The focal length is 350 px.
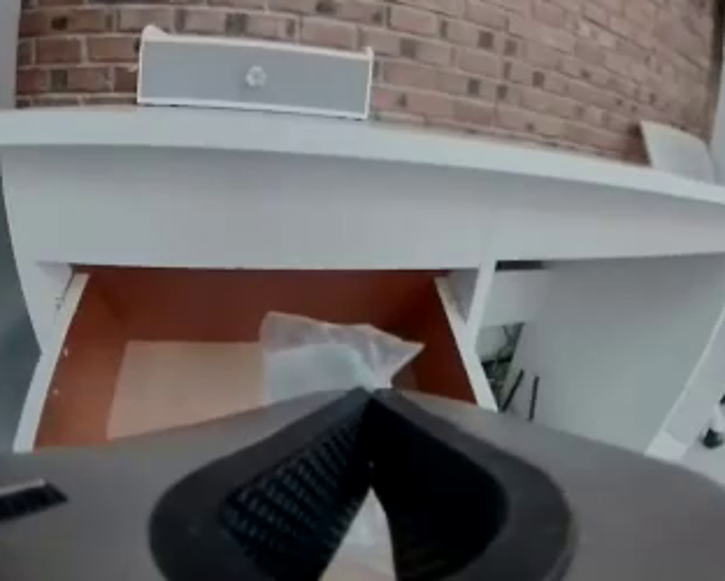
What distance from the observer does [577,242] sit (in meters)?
0.267

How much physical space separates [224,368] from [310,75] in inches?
11.76

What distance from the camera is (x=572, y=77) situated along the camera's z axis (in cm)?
74.0

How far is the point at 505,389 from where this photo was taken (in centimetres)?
95.6

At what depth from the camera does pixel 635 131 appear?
87.8cm

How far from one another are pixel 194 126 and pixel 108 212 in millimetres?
105

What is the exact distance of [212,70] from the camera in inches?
11.32

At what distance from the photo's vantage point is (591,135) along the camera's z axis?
2.762ft

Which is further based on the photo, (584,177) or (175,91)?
(175,91)

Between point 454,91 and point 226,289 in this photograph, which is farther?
point 454,91

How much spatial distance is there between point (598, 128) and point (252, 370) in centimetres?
109.6

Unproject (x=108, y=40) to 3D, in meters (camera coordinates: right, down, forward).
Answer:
(-0.500, -0.451, 0.478)

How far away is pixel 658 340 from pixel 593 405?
0.226 meters

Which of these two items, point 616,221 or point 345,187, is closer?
point 345,187

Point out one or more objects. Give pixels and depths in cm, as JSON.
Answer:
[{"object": "white box", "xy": [254, 68], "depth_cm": 29.4}]

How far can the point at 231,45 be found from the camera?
0.279 meters

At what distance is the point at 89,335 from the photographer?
232mm

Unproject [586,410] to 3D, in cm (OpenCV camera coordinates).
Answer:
(50.3, 29.1, 71.7)
